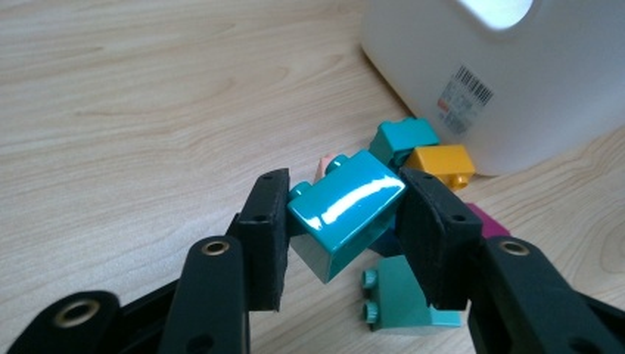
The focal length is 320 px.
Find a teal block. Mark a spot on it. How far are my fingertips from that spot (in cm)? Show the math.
Where the fingertips would meet: pixel (340, 198), depth ≈ 11.4 cm
Teal block: pixel (344, 208), depth ≈ 8.9 cm
Ahead = object depth − fingertip depth = 8.9 − 11.4 = -2.5 cm
Right of the fingertips ≈ -0.1 cm
Down from the fingertips ≈ 0.1 cm
Total distance = √(ahead² + right² + down²) = √((-2.5)² + (-0.1)² + 0.1²) = 2.5 cm
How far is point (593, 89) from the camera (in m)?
0.139
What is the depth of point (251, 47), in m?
0.250
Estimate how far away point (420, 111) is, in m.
0.215
